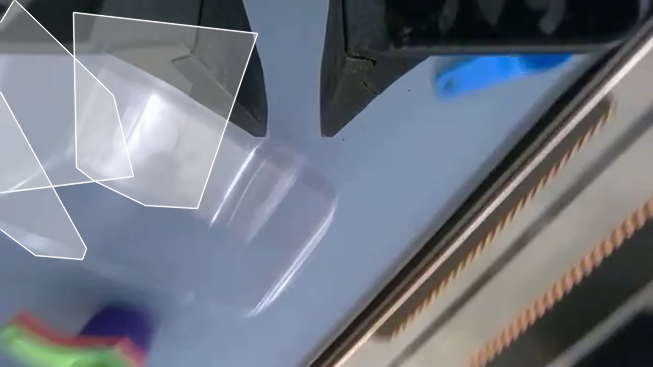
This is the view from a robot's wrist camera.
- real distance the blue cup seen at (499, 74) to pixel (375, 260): 253 mm
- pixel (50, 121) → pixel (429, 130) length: 375 mm
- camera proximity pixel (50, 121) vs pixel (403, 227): pixel (50, 121)
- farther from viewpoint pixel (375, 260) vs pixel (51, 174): pixel (375, 260)
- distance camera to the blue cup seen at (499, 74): 317 mm
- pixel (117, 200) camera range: 350 mm
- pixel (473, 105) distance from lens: 349 mm
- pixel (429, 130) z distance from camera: 356 mm
